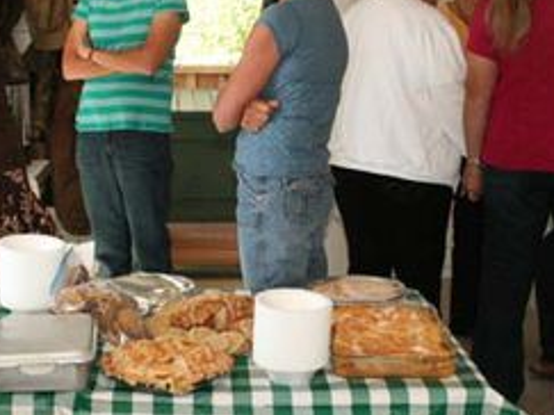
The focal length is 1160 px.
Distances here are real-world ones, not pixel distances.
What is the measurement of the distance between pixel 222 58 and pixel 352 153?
14.6 feet

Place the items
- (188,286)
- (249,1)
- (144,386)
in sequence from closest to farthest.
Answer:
(144,386) < (188,286) < (249,1)

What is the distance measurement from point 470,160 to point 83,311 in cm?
170

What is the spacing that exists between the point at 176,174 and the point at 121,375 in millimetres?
3580

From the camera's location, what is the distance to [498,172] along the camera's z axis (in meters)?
3.26

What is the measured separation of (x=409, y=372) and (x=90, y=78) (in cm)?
160

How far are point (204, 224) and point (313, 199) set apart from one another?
9.98ft

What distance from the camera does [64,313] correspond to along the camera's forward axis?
2.03 m

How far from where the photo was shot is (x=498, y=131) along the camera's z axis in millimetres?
3239

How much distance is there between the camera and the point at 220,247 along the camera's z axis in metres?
5.52

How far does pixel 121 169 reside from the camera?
326cm

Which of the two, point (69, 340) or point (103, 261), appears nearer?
point (69, 340)

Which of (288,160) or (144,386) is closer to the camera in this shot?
(144,386)

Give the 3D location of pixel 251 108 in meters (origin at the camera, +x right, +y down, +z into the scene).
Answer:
(-0.06, -0.22, 2.57)

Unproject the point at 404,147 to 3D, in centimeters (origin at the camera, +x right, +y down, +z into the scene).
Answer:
(37, -18, 336)

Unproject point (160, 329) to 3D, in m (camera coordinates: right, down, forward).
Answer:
(-0.21, 0.22, 2.06)

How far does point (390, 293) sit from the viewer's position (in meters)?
2.22

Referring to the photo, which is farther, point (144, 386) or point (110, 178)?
point (110, 178)

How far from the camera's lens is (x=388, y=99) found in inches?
131

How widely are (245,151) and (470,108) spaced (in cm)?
90

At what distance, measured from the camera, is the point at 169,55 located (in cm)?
321

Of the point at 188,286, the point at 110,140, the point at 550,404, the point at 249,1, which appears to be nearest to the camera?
the point at 188,286

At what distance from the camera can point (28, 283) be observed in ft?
6.98
